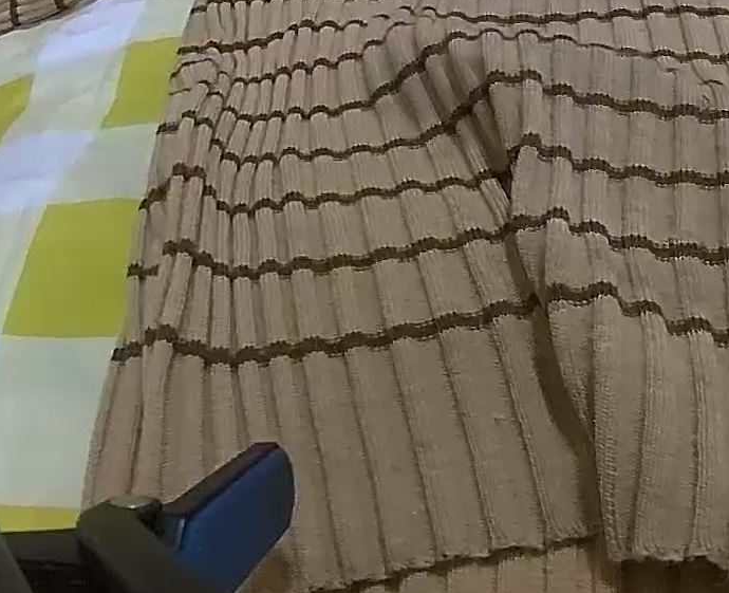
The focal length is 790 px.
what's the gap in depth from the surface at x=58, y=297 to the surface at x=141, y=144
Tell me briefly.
Close to 4.8 cm.

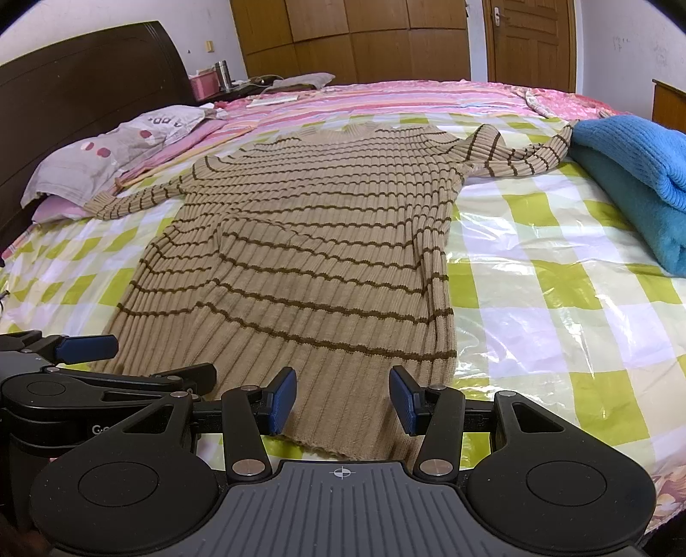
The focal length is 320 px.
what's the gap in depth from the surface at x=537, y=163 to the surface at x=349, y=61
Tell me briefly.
Close to 154.0 cm.

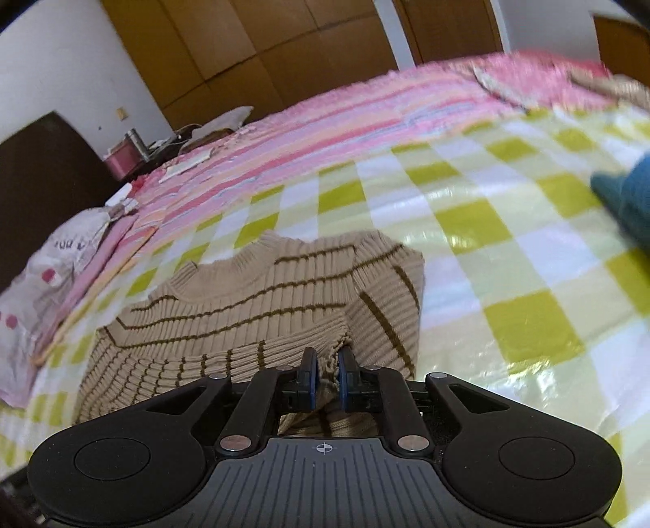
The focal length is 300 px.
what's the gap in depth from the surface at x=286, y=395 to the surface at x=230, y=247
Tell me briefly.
Close to 28.1 cm.

